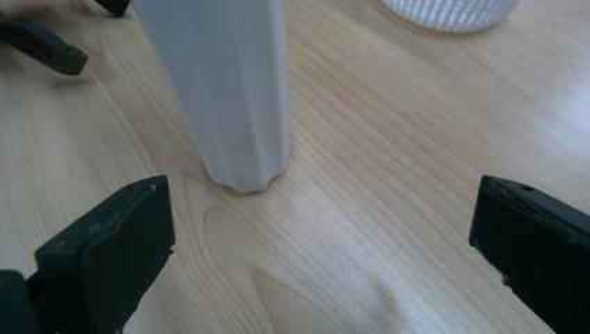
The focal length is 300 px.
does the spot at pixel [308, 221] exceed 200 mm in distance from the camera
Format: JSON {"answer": false}
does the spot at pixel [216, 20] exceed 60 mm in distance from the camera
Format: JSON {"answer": true}
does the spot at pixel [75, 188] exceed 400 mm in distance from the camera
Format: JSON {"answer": false}
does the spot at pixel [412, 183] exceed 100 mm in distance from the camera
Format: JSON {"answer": true}
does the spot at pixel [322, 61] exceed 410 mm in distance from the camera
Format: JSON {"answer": false}
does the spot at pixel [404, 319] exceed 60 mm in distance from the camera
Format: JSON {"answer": true}
